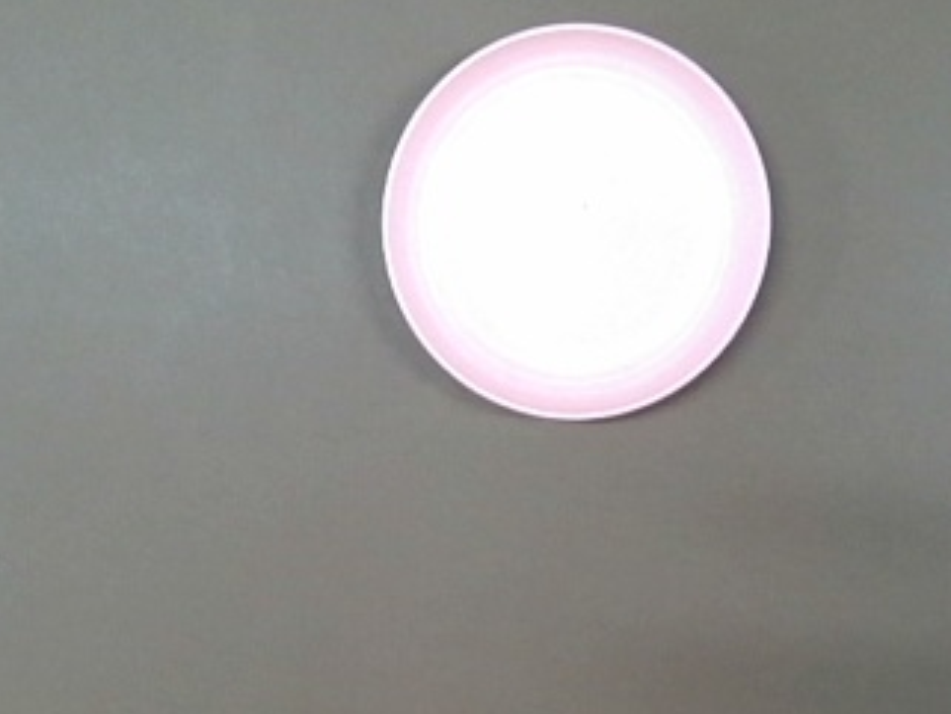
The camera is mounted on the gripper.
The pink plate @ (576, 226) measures 20 cm across.
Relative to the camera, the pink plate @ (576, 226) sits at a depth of 60 cm.
